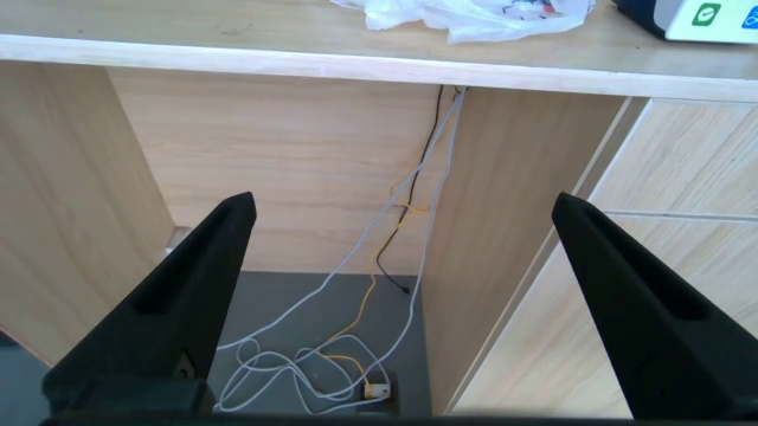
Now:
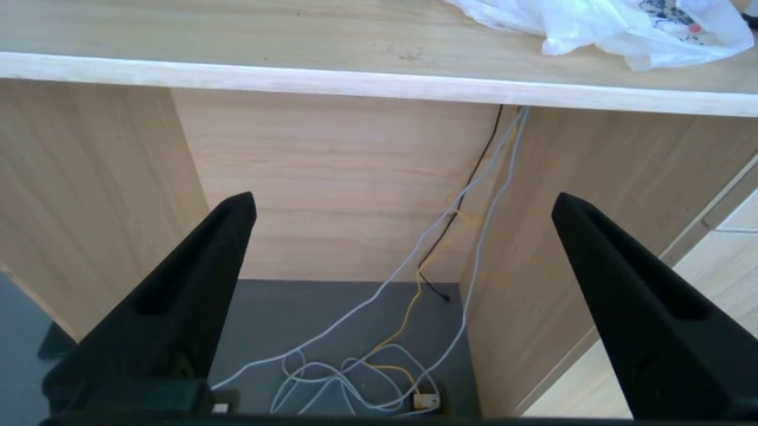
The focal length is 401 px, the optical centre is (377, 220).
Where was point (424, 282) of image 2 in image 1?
[382, 274]
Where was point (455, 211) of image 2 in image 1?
[407, 202]
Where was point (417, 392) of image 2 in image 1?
[366, 381]
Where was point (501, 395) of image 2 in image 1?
[445, 384]
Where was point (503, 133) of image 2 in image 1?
[445, 116]
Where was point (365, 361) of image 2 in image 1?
[319, 351]
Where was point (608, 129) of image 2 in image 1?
[518, 113]
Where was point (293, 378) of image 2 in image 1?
[245, 366]
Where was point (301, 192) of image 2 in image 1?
[251, 181]
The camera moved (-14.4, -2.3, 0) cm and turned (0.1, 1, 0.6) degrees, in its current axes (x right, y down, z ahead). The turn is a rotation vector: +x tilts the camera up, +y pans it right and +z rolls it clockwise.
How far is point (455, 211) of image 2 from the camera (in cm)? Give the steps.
Match in image 1: (407, 202)
Lens distortion: small
With the camera's turn undone = (407, 202) rotated by (-0.1, -1, -0.6) degrees = (400, 202)
Shift in x = 400 - 455 = -55 px
Pixels from centre = 400 - 377 = 23 px
Depth = (focal length * move right - pixels from centre * move ahead) / shift = (401 * (-14.4) - 23 * 0) / (-55) = (-5774.4 - 0) / (-55) = -5774.4 / (-55) = 105.0 cm
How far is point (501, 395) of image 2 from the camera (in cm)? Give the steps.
Match in image 1: (445, 384)
Lens distortion: small
With the camera's turn undone = (445, 384) rotated by (-0.1, -1, -0.6) degrees = (440, 384)
Shift in x = 440 - 501 = -61 px
Pixels from centre = 440 - 377 = 63 px
Depth = (focal length * move right - pixels from centre * move ahead) / shift = (401 * (-14.4) - 63 * 0) / (-61) = (-5774.4 - 0) / (-61) = -5774.4 / (-61) = 94.7 cm
